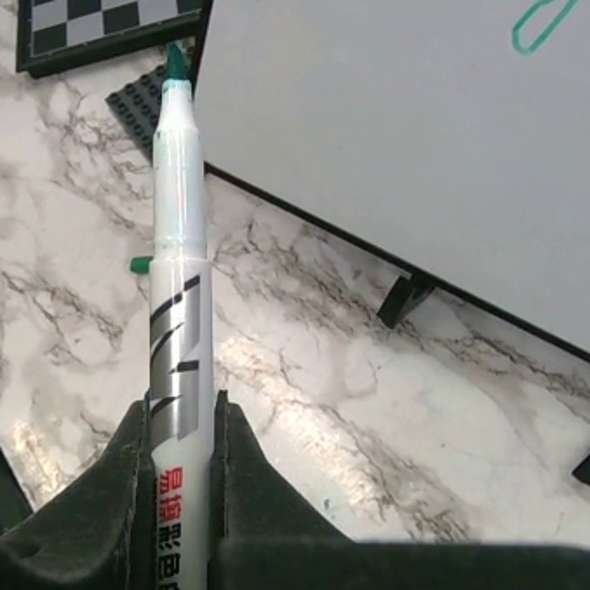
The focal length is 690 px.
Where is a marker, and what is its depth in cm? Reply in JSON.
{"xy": [180, 387], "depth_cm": 11.8}
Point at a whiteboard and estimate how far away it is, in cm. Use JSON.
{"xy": [521, 100], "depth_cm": 30.2}
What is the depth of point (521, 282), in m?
0.35
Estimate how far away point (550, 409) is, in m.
0.41
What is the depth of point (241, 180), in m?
0.42
